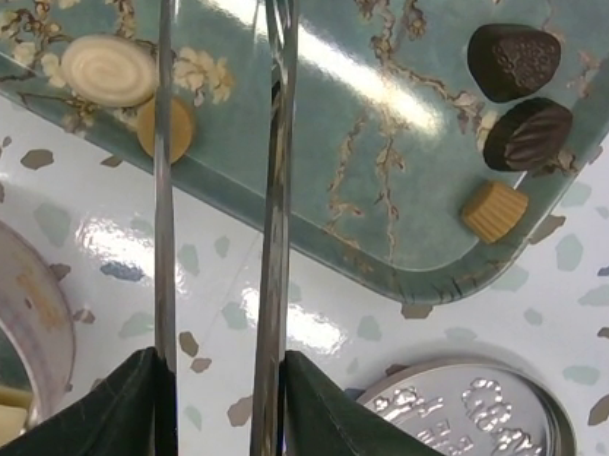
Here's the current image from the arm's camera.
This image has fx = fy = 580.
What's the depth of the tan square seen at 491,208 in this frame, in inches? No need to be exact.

10

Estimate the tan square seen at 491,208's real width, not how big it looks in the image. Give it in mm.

24

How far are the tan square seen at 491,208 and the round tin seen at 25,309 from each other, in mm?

197

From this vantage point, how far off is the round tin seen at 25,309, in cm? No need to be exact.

22

